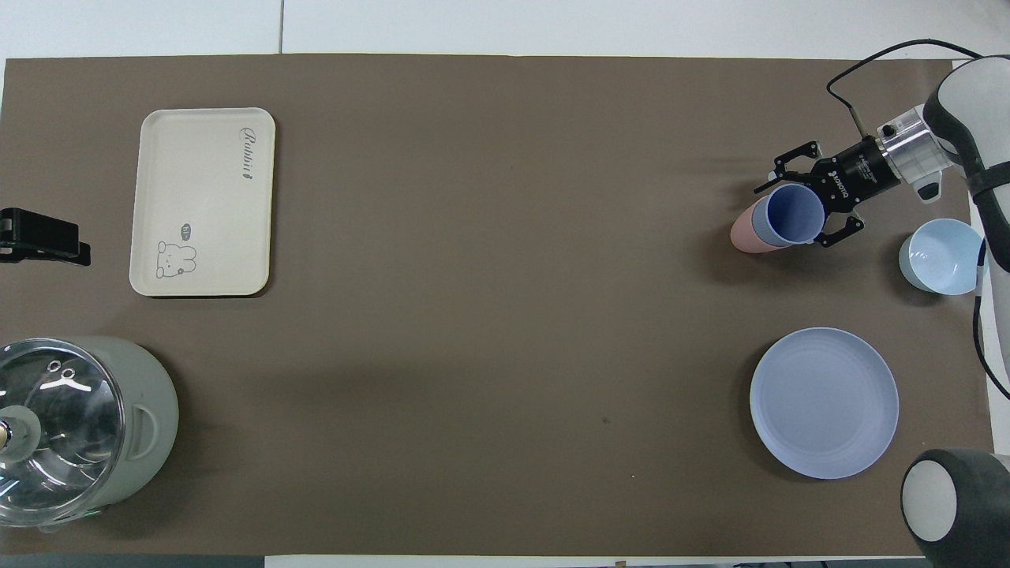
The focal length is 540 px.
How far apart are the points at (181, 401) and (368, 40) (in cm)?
65.0
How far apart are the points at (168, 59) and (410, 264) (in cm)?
53.9
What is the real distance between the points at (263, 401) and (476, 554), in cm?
39.9
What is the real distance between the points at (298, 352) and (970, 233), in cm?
105.6
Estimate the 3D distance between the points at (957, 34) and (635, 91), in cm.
55.6
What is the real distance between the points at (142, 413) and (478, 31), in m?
0.766
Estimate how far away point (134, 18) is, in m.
0.919
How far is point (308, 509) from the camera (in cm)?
81.7
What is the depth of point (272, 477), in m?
0.817
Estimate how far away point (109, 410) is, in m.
0.704
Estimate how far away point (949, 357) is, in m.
0.842
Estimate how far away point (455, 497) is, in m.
0.819
